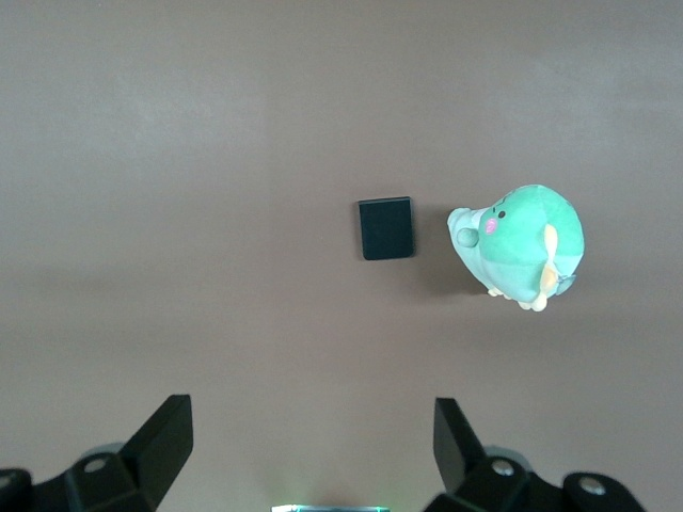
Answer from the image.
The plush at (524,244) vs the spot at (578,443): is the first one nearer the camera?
Yes.
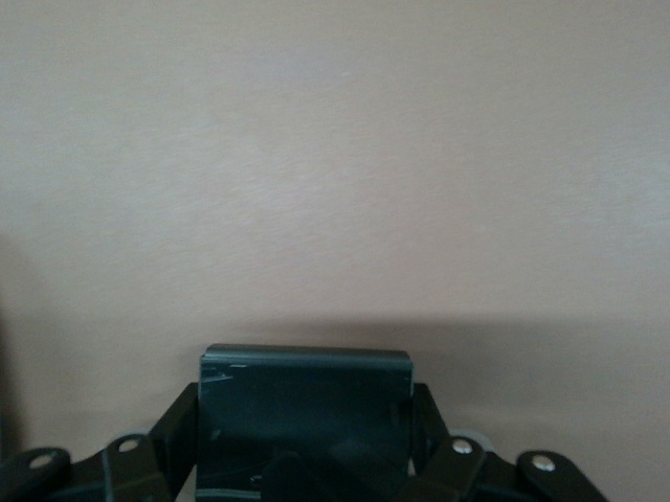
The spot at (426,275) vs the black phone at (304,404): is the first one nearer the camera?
No.
